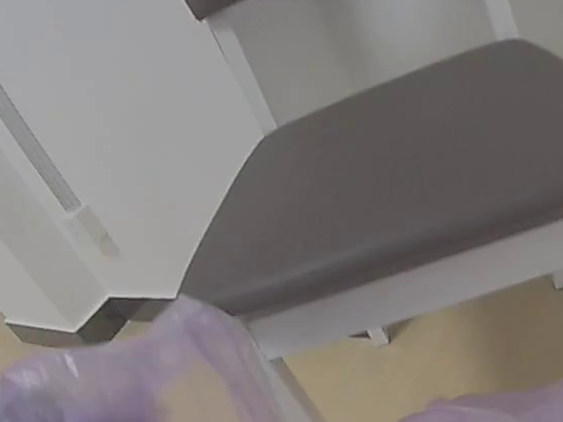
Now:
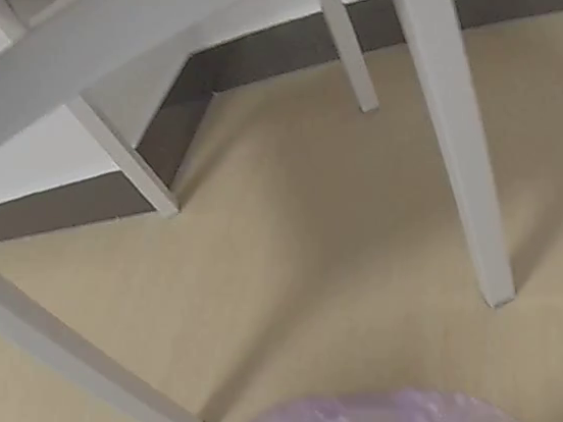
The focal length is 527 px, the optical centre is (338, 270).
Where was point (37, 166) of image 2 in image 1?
hidden
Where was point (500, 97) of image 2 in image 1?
out of view
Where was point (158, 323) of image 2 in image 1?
out of view
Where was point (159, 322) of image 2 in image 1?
out of view
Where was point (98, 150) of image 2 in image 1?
hidden
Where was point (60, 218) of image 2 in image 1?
hidden
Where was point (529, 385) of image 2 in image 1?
out of view
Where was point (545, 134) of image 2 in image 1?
out of view
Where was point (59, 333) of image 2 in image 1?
out of view
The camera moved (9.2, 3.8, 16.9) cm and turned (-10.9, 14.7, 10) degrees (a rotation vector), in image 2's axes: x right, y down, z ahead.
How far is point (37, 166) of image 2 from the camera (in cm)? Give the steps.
Match in image 1: hidden, so can't triangulate
Depth ≈ 73.7 cm
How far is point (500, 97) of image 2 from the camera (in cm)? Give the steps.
Match in image 1: out of view, so can't triangulate
Depth ≈ 64.4 cm
